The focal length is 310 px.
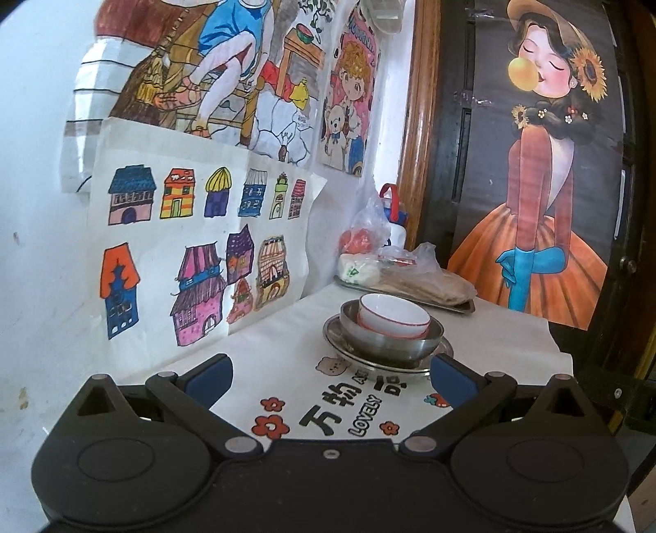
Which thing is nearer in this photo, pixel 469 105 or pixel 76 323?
pixel 76 323

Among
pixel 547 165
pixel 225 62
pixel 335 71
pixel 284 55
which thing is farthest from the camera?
pixel 547 165

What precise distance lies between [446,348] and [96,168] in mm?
419

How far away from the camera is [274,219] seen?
431 mm

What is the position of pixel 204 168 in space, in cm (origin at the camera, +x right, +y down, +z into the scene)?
(-12.9, -11.7, 28.1)

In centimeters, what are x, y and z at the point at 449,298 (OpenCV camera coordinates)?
(24.2, 3.3, 59.4)

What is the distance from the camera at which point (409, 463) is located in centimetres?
5.3

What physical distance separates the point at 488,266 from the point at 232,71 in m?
0.953

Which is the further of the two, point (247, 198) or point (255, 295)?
point (255, 295)

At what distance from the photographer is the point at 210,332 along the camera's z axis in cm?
35.8

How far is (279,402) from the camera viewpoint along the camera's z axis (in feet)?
0.911

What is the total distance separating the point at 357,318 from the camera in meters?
0.367

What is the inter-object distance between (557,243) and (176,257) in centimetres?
108.3

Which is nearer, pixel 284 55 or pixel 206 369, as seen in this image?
pixel 206 369

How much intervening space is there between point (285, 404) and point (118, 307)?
0.595 feet

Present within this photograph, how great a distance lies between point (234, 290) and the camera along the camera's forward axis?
14.68 inches

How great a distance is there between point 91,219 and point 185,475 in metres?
0.226

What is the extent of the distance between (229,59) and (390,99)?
61.7cm

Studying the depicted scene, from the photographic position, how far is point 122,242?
0.216 metres

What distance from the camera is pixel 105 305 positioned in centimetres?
21.2

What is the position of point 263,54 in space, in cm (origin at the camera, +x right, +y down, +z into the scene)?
(-8.3, -28.0, 29.4)

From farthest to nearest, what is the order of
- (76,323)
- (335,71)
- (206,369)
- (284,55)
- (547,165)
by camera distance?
(547,165) → (335,71) → (284,55) → (76,323) → (206,369)

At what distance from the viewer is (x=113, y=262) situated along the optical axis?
21.2 centimetres
